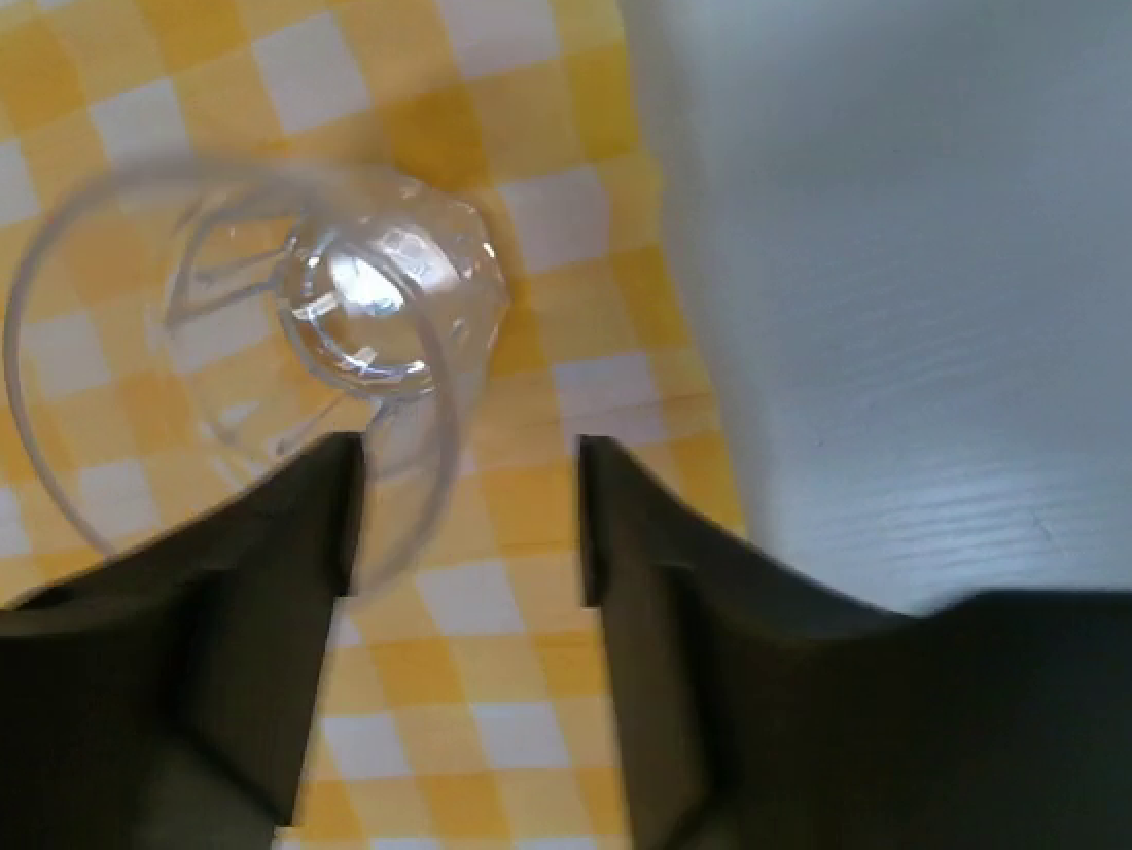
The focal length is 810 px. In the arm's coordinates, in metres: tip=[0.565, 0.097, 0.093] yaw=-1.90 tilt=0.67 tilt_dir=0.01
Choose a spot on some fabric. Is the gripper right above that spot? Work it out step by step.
Fabric: pixel (406, 15)
Where the gripper would land: (540, 369)
Gap right in the image ≈ -0.032 m
Gap up in the image ≈ 0.085 m
Image right, in the arm's axes = (cos(yaw), sin(yaw)) = (cos(-1.90), sin(-1.90)) = (-0.323, -0.946)
Image up, in the arm's axes = (-sin(yaw), cos(yaw)) = (0.946, -0.323)
Move = gap right × image right + gap up × image up = -0.032 × (-0.323, -0.946) + 0.085 × (0.946, -0.323) = (0.091, 0.003) m
Goal = tip + move = (0.565, 0.097) + (0.091, 0.003) = (0.656, 0.100) m
Length of the move = √(0.091² + 0.003²) = 0.091 m
Lined up (within 0.02 m)? 0.091 ≥ 0.02, so no
